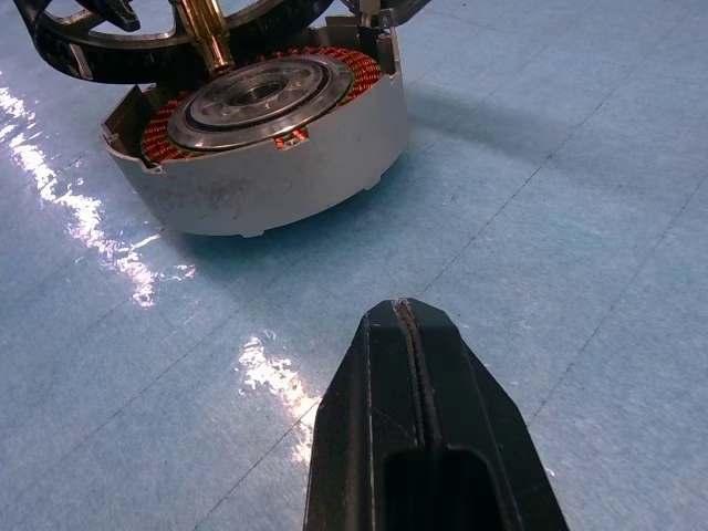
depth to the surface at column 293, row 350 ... 0.124 metres
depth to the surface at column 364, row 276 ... 0.136 metres
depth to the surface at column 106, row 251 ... 0.169 metres
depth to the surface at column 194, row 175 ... 0.130 metres
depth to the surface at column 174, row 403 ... 0.122 metres
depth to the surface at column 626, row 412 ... 0.101 metres
